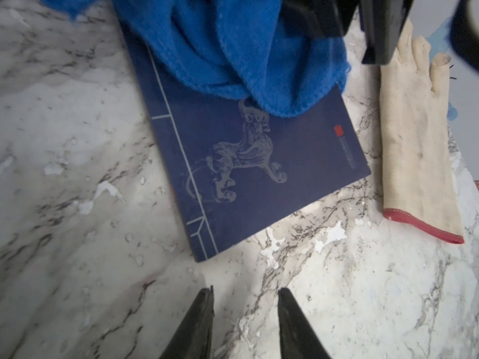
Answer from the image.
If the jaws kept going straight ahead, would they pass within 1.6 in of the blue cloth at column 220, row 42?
No
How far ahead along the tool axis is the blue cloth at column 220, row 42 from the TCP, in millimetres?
45 mm
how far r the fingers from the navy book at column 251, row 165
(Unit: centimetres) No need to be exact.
6 cm
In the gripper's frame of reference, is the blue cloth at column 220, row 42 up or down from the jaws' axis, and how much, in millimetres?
98 mm up
